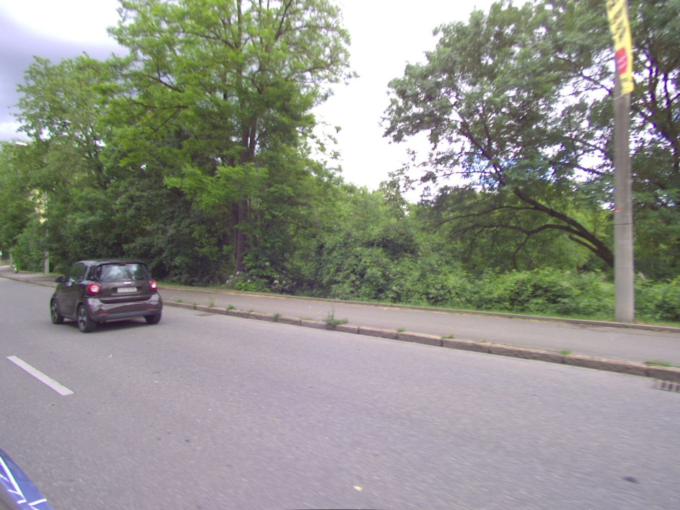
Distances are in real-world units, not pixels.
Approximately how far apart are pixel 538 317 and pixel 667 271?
24.7ft

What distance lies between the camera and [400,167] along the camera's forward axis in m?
23.5

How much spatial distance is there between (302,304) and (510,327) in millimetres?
6010

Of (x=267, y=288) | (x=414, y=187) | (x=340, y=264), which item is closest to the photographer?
(x=340, y=264)

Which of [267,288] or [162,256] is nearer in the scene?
[267,288]

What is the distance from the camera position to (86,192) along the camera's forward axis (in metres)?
25.7

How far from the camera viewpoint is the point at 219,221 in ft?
60.8

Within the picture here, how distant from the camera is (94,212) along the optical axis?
24.6 metres

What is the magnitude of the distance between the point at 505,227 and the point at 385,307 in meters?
15.6

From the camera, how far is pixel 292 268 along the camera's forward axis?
17224 millimetres

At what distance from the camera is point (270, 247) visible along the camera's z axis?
17456 millimetres

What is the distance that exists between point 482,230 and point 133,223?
19674 millimetres

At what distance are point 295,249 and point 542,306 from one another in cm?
998

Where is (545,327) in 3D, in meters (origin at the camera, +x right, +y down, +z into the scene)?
(3.65, 1.26, 7.53)

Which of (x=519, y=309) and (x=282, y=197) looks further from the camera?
(x=282, y=197)

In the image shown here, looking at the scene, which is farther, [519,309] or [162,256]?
[162,256]

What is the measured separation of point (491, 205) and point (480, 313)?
12.7 m

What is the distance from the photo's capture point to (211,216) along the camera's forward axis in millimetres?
18085

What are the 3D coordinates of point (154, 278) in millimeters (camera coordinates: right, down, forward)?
(-3731, 464, 8538)

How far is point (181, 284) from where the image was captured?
9154mm

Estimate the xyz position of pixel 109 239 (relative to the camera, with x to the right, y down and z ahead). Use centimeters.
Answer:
(-1313, -84, 2411)

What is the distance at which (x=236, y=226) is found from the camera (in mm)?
15564

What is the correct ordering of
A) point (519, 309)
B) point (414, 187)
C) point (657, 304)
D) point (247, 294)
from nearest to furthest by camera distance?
point (657, 304)
point (519, 309)
point (247, 294)
point (414, 187)
